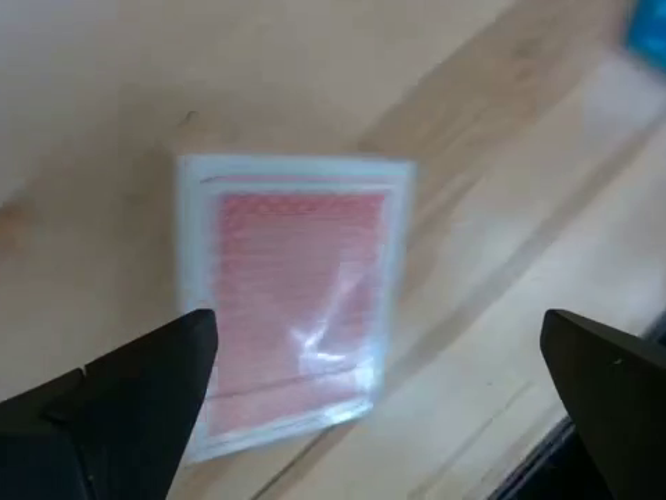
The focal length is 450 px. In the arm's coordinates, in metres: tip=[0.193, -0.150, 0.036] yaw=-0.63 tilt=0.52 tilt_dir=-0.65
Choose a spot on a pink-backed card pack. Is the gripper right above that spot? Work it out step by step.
Pink-backed card pack: pixel (292, 221)
Going straight down, the gripper lands at: (302, 268)
Offset right in the picture ≈ -0.004 m
Offset up in the picture ≈ 0.017 m
Picture right, in the arm's axes = (cos(yaw), sin(yaw)) = (cos(-0.63), sin(-0.63)) = (0.808, -0.589)
Picture up, in the arm's axes = (-sin(yaw), cos(yaw)) = (0.589, 0.808)
Move = offset right × picture right + offset up × picture up = -0.004 × (0.808, -0.589) + 0.017 × (0.589, 0.808) = (0.007, 0.016) m
Target = tip + move = (0.193, -0.150) + (0.007, 0.016) = (0.200, -0.134) m
Length of the move = √(0.007² + 0.016²) = 0.017 m
Lined up (within 0.02 m)? 0.017 < 0.02, so yes
